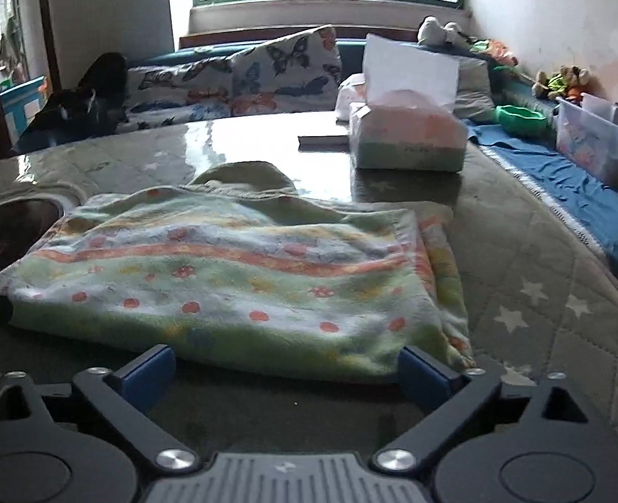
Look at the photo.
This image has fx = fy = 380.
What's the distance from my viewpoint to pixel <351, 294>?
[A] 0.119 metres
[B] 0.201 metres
B

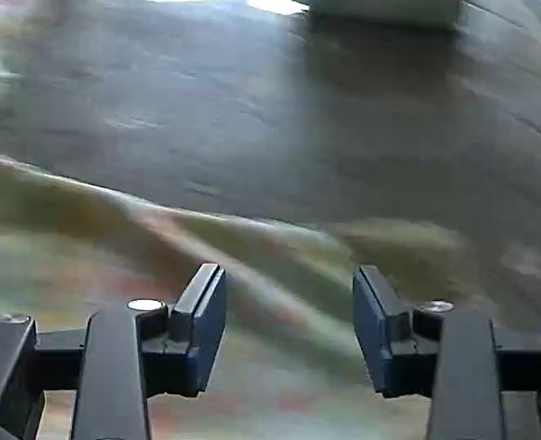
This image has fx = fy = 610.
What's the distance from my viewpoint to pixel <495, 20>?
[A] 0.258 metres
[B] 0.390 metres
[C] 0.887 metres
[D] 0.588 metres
B

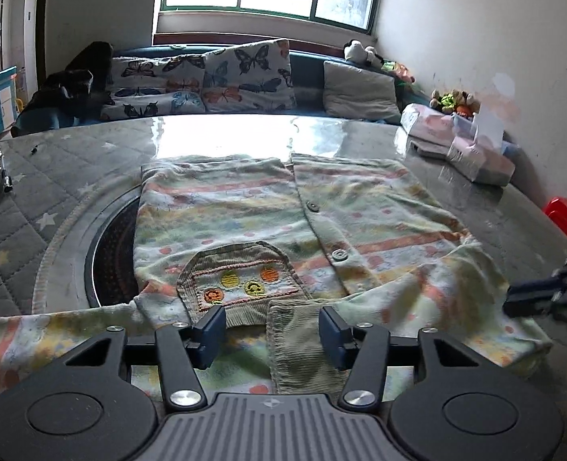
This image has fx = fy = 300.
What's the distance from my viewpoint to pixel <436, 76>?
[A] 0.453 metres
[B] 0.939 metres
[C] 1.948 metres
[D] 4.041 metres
C

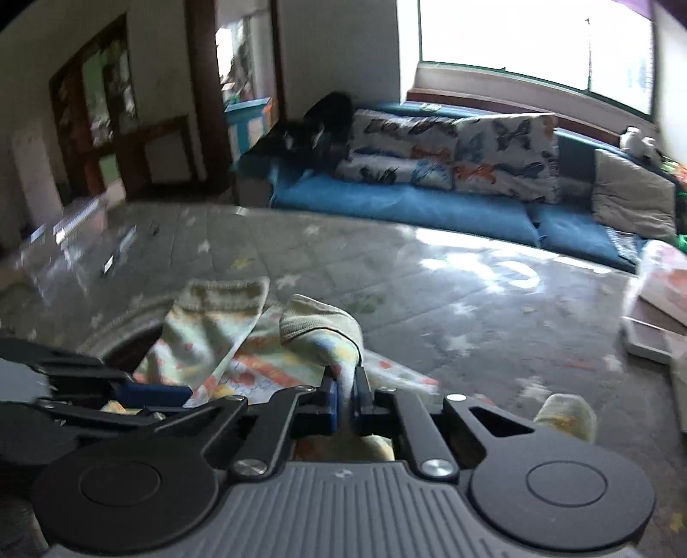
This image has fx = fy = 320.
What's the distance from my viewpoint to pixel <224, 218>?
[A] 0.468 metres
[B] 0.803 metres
A

